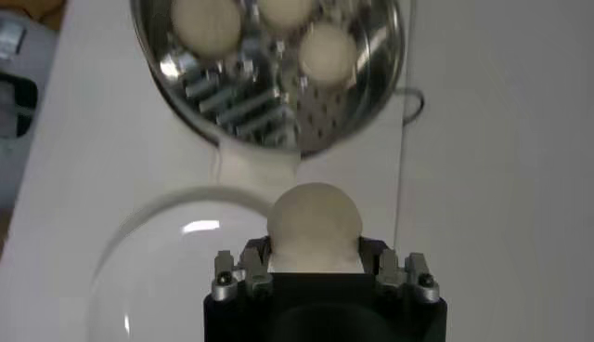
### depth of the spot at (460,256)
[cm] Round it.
about 61cm

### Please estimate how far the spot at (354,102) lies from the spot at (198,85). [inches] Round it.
about 8in

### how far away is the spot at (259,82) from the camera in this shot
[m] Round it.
about 0.38m

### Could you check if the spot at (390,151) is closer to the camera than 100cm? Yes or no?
yes

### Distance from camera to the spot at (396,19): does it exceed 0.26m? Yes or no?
yes

